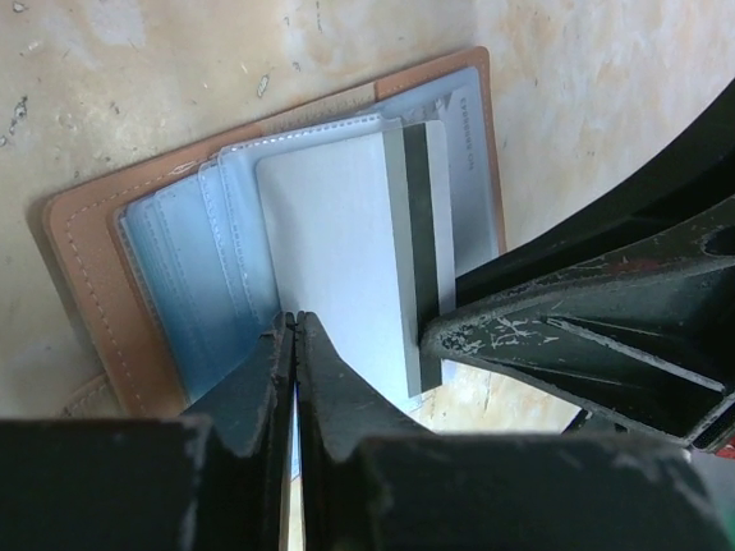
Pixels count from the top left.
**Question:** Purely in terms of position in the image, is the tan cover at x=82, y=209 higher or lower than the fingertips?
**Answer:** In the image, the tan cover at x=82, y=209 appears higher than the fingertips.

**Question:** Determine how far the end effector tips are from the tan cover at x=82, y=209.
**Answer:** The gap is 6.2cm.

